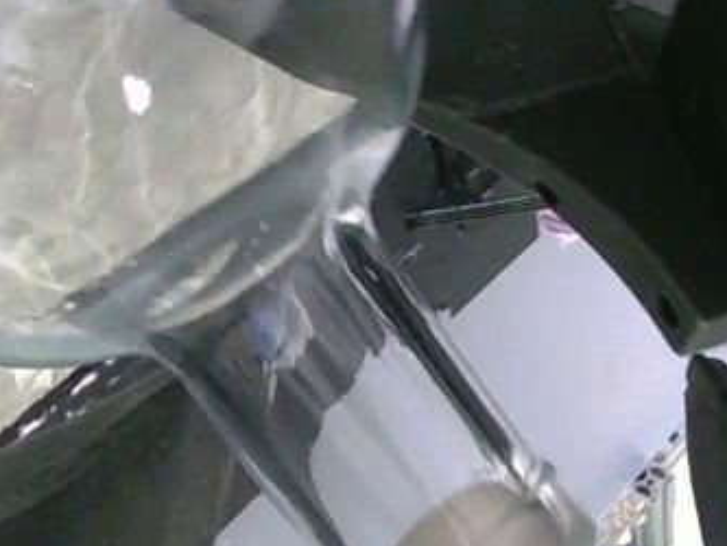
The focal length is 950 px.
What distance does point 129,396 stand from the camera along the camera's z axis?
0.403 feet

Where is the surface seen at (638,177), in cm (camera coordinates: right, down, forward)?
(4.8, -1.7, 16.0)

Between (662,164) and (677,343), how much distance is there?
0.105 feet

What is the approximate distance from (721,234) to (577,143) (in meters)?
0.030

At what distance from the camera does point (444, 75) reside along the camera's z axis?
169mm

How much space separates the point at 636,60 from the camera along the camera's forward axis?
0.172m

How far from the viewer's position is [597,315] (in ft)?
1.880

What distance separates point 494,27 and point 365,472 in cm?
8.7

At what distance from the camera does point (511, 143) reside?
164 mm

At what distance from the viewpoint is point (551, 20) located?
0.173m

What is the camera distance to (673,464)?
80.1 centimetres

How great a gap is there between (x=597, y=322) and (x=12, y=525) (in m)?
0.523

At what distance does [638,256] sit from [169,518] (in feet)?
0.285

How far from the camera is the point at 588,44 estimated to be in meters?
0.171

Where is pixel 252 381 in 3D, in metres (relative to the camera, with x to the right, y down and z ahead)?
(-0.015, 0.015, 0.136)

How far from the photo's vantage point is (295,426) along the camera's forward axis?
13.4cm

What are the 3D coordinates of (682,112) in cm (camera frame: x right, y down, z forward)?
(5.6, -2.8, 15.9)
